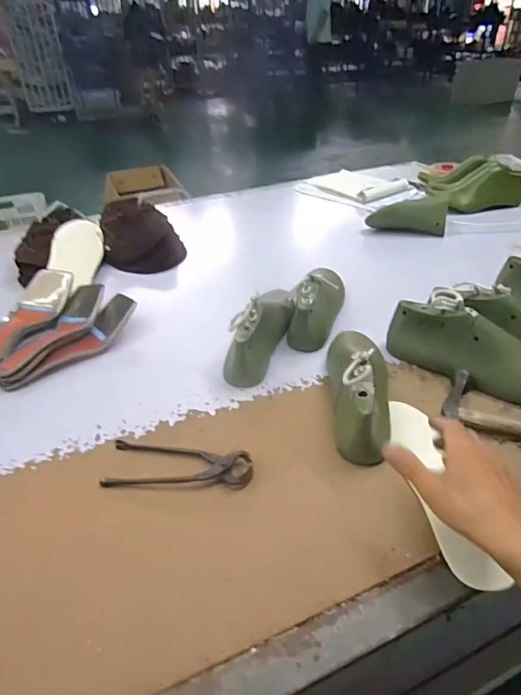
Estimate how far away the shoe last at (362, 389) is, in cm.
59.4
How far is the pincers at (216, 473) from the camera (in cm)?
53.6
